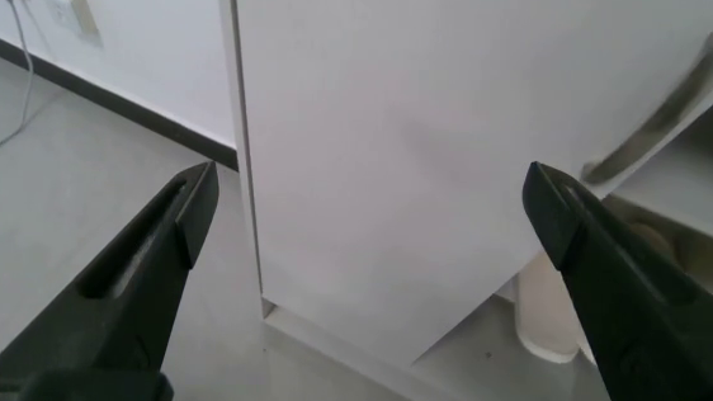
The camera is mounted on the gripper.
From where the picture was taken, the spot at pixel (631, 76) is about 22.3 centimeters away.
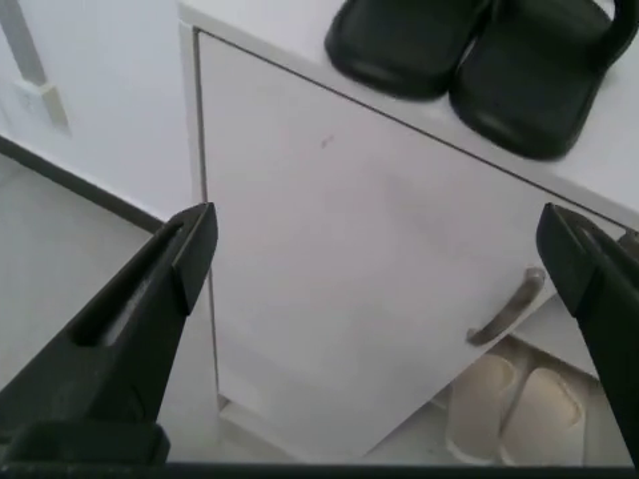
From where the picture was taken, the spot at pixel (430, 112) is about 25.4 centimeters away.
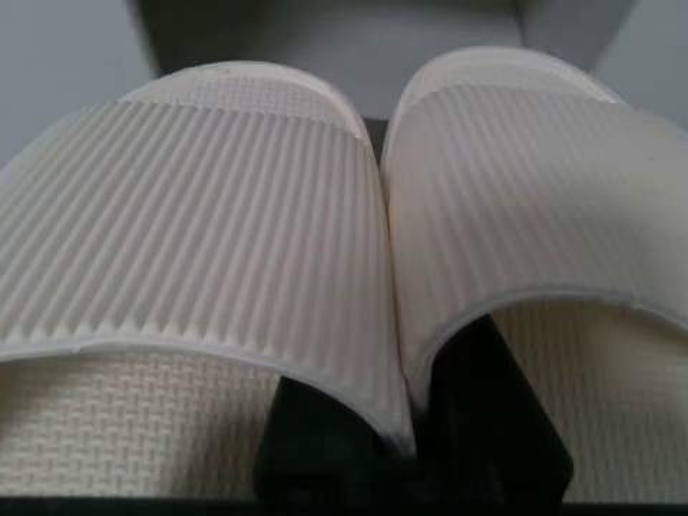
From where the picture was taken, the spot at pixel (37, 76) is about 28.5 centimeters away.
